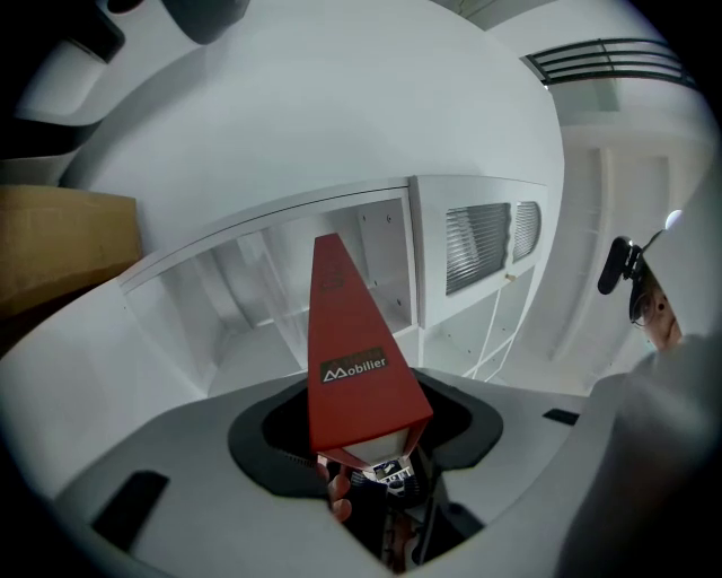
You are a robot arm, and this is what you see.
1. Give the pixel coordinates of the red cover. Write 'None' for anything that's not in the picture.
(351,362)
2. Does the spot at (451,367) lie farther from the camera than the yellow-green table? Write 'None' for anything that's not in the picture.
None
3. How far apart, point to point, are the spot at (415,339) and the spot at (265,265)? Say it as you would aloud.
Thirty-five centimetres
